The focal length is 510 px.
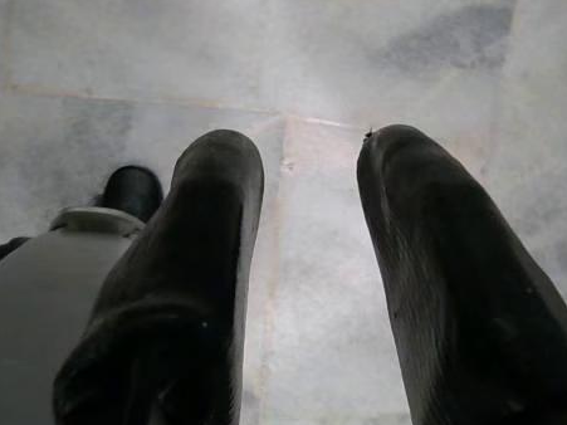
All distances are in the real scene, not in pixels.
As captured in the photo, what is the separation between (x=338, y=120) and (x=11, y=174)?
0.39 metres

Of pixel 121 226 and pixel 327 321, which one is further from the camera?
pixel 327 321

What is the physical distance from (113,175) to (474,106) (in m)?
0.47

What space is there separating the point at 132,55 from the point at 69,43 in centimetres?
6.9

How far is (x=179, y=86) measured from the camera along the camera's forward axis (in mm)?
602

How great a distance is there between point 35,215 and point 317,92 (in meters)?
0.37

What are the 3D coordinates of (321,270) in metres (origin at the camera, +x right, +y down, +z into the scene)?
(0.049, 0.076, 0.661)

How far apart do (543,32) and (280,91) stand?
36.2cm

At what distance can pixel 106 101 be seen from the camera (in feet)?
1.95

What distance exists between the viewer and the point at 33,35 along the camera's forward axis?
574 mm

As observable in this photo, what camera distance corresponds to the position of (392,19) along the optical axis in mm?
627

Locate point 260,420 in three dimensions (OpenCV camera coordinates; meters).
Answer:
(-0.030, 0.279, 0.682)

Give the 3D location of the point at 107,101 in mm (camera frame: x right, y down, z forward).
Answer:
(-204, -130, 594)

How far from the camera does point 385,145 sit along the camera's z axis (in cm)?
8.9

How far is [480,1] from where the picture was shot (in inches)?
25.21

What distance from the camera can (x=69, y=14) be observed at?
1.888 ft

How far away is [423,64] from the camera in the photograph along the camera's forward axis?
64.2 cm

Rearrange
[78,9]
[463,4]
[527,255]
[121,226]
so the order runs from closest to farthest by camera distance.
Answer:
[527,255] → [121,226] → [78,9] → [463,4]

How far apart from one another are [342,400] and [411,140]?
2.182ft

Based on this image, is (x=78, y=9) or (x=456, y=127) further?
(x=456, y=127)

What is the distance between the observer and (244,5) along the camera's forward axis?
59.8cm

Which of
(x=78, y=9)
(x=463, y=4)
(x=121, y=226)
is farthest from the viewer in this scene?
(x=463, y=4)
